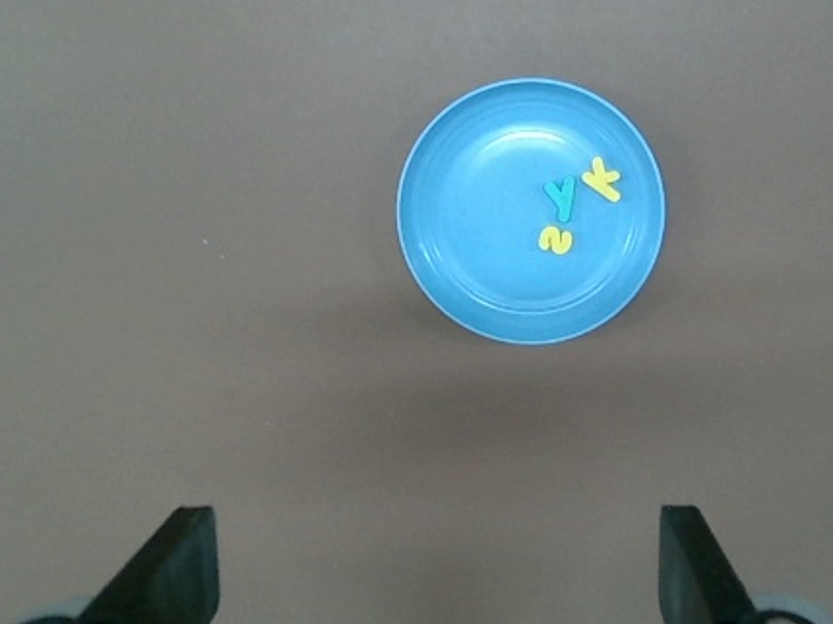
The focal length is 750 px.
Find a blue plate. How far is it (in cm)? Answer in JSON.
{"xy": [527, 241], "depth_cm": 57.4}
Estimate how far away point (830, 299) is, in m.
0.579
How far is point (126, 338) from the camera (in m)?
0.609
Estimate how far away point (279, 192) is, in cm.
58.6
